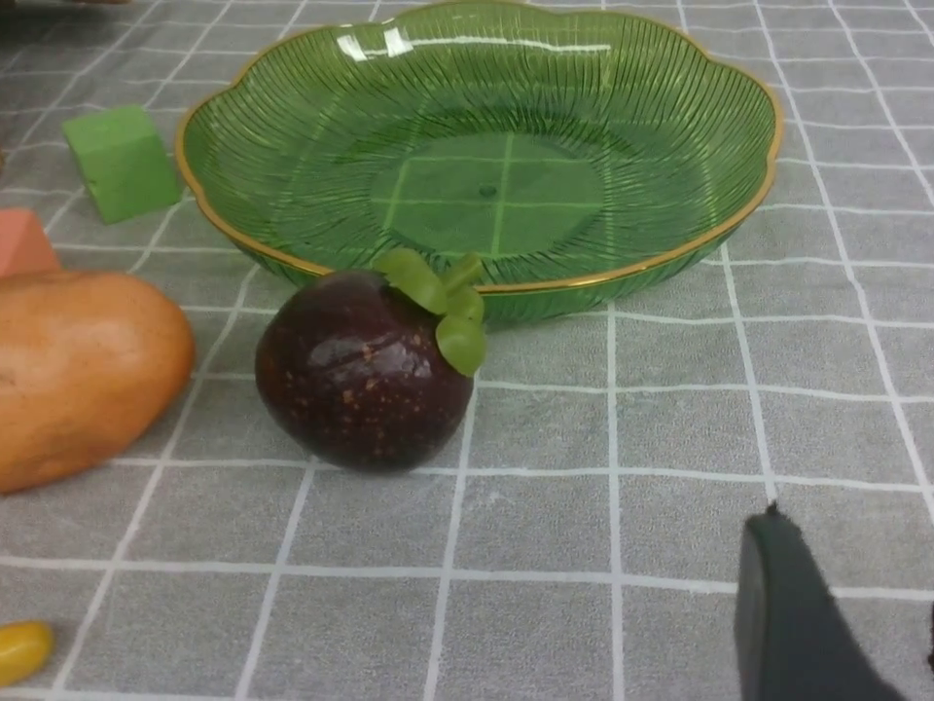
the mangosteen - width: 2.5 inches.
